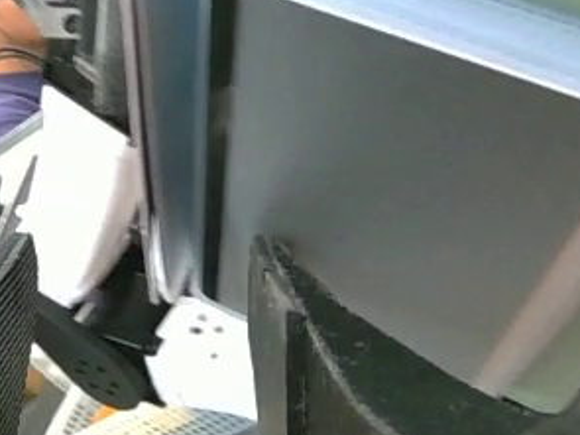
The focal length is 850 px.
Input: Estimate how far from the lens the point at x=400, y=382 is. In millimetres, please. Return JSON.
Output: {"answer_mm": 87}
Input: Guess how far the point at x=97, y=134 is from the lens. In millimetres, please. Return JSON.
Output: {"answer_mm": 391}
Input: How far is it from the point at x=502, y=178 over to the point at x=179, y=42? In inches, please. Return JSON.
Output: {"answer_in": 2.1}
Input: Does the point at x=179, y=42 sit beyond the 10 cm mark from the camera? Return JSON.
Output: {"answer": true}
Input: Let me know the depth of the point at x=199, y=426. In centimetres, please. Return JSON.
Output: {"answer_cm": 91.1}
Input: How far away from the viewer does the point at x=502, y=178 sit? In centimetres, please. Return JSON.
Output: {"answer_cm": 11.6}
